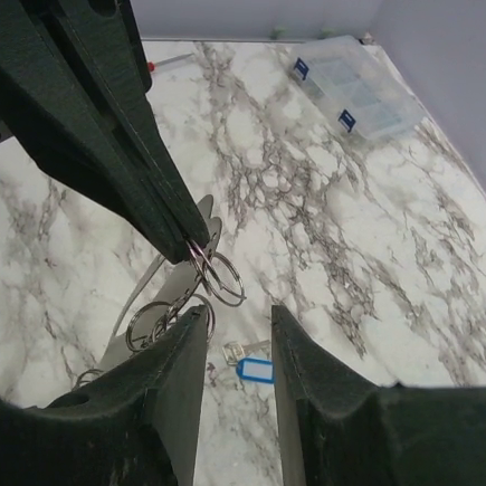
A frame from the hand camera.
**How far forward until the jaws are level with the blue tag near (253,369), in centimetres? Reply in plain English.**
Depth-wise, along the approach, the blue tag near (253,369) lies in front of the fingers by 12.3 cm.

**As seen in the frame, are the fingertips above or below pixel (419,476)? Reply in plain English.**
The fingertips appear above pixel (419,476) in the frame.

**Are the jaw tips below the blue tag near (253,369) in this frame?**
No.

